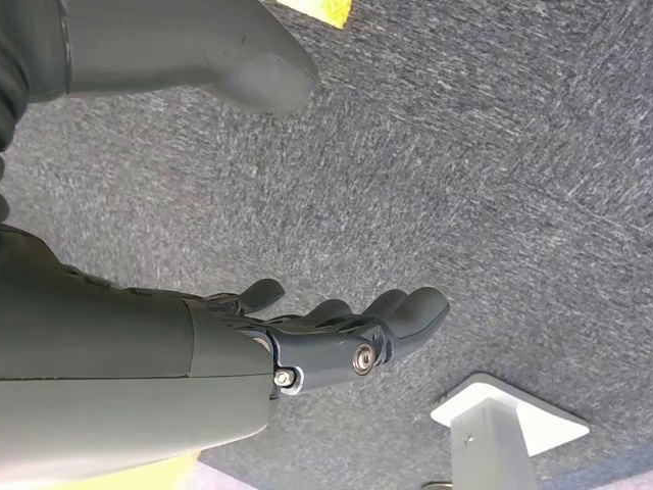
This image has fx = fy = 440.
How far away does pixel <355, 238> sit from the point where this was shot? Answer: 83.8 centimeters
